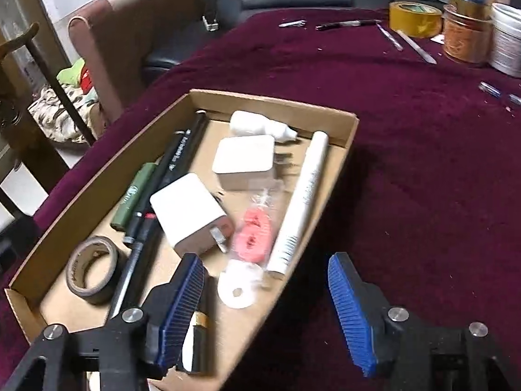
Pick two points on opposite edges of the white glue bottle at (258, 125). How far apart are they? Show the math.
True size: about 6.6 cm
Edge pixels: (229, 121), (296, 132)
Size in pixels = sqrt((296 - 229)^2 + (132 - 121)^2) = 68 px
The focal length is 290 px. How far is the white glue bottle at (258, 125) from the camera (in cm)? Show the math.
Distance from the camera = focal length * true size / size in pixels = 290 * 6.6 / 68 = 28.1 cm
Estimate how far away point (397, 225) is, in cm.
19.9
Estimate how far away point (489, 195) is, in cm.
19.4
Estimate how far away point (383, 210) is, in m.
0.21
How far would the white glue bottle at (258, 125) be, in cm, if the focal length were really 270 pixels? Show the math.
Distance from the camera = focal length * true size / size in pixels = 270 * 6.6 / 68 = 26.2 cm
